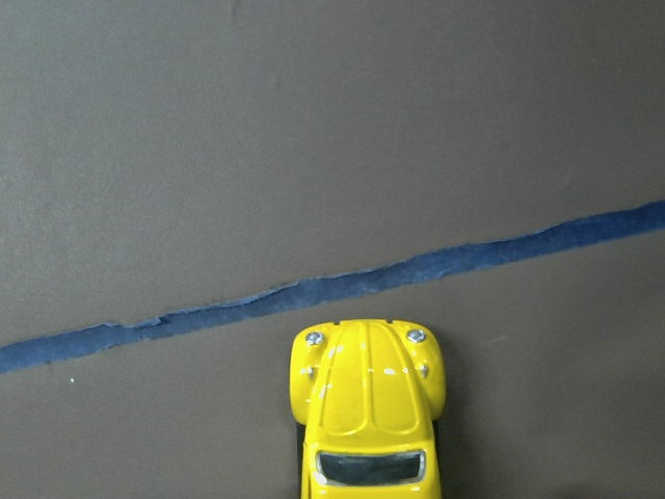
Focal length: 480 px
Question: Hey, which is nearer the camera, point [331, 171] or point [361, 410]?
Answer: point [361, 410]

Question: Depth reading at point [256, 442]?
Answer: 6.5 in

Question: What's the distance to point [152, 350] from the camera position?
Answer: 6.6 in

